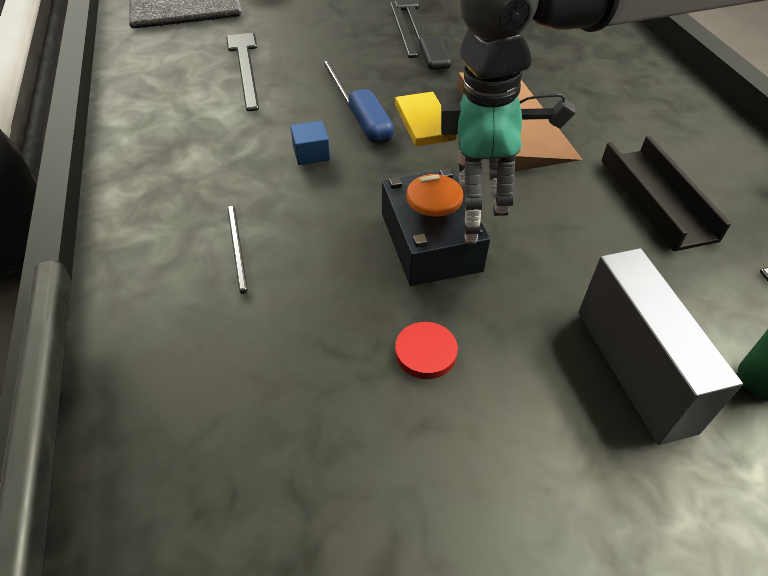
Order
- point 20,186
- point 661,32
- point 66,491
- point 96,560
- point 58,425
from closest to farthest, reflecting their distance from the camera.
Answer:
1. point 96,560
2. point 66,491
3. point 58,425
4. point 661,32
5. point 20,186

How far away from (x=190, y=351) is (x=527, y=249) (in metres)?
0.443

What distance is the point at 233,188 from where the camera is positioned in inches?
34.51

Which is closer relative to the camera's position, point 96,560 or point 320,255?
point 96,560

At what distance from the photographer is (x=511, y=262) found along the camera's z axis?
782 mm

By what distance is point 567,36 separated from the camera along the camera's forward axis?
1.175 metres

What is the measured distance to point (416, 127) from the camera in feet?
2.296

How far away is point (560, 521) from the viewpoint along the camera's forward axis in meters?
0.566

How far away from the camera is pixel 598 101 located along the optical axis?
3.369 ft

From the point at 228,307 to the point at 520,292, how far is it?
0.360m

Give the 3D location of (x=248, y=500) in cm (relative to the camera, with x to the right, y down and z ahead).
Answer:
(-13.0, 20.4, 57.8)

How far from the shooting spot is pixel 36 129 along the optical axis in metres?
2.101

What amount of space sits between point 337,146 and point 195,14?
513mm

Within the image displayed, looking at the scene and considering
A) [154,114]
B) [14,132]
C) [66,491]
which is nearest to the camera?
[66,491]

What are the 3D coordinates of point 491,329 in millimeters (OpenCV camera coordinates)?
(127, 49, 712)

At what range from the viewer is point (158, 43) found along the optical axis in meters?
1.153

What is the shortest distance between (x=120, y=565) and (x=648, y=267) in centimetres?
59.3

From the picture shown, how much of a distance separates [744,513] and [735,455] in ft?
0.197

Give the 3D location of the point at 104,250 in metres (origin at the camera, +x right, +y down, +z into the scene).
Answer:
(-0.369, -0.049, 0.794)

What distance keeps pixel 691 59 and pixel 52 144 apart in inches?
42.85

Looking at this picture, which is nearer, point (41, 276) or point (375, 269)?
point (41, 276)

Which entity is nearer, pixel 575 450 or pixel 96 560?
pixel 96 560

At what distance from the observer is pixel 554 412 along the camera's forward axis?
64.0 centimetres
